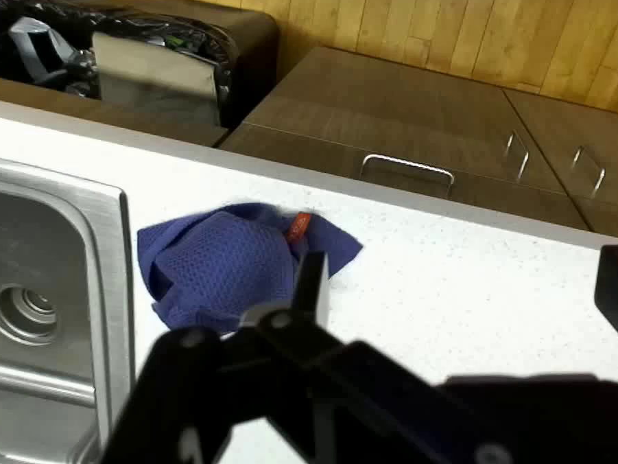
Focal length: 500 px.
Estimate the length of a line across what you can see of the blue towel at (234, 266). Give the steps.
True size ~ 18.6 cm
Endpoints: (147, 290), (350, 235)
Apparent size = sqrt((350 - 147)**2 + (290 - 235)**2) = 210 px
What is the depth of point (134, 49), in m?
0.750
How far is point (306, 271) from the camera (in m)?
0.143
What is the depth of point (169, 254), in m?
0.408
